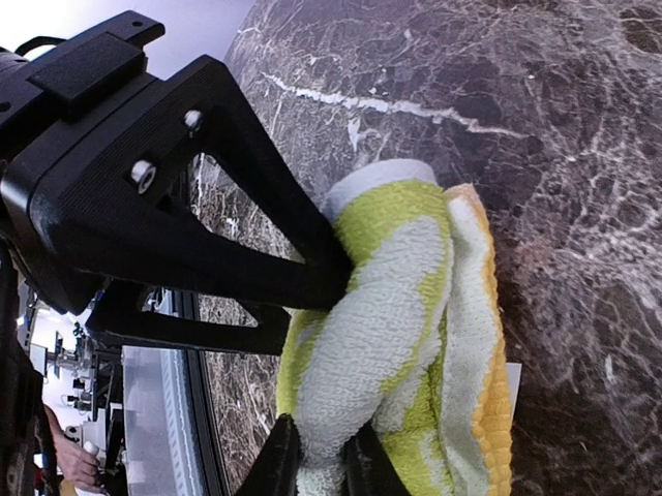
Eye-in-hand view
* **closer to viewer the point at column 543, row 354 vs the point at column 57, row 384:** the point at column 543, row 354
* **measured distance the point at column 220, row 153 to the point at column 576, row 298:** 10cm
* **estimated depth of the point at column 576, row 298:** 7cm
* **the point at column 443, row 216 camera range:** 8cm
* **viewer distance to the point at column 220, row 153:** 9cm
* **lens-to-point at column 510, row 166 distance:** 9cm
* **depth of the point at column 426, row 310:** 8cm
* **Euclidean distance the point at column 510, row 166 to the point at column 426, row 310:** 5cm
